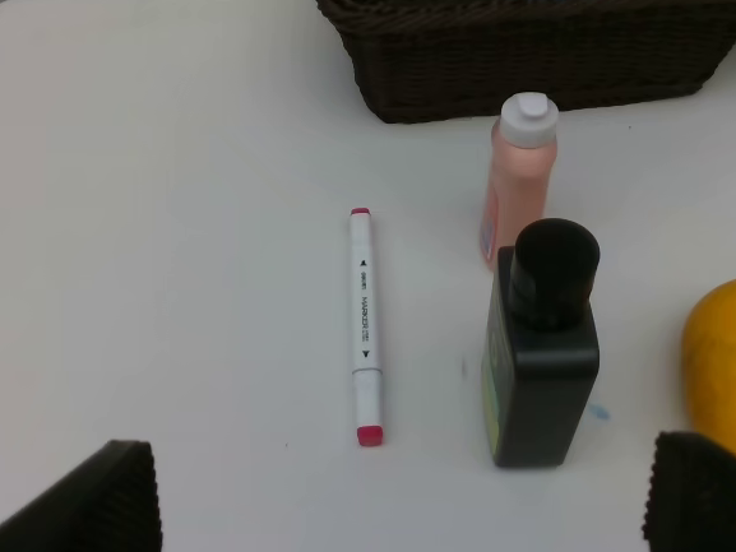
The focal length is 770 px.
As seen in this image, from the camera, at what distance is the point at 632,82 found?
514 mm

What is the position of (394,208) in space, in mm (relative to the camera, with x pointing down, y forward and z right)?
(-43, 486, 17)

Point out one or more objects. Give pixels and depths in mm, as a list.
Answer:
- marker [362,326]: 414 mm

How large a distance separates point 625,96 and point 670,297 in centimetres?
16.0

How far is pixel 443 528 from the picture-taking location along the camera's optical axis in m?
0.365

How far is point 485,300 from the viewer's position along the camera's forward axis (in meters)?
0.442

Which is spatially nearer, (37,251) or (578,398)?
(578,398)

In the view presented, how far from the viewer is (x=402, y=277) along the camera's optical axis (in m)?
0.453

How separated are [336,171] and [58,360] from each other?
0.203 m

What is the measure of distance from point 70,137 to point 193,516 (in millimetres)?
288

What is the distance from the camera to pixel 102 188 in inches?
19.79

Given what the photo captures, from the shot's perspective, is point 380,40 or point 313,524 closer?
point 313,524

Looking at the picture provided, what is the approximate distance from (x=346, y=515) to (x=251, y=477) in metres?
0.051

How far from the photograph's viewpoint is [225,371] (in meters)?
0.419

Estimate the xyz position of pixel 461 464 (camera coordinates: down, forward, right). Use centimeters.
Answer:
(9.3, 38.3, 4.6)

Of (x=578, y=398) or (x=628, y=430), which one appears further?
(x=628, y=430)

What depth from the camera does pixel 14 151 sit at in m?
0.525

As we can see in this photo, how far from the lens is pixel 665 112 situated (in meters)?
0.531
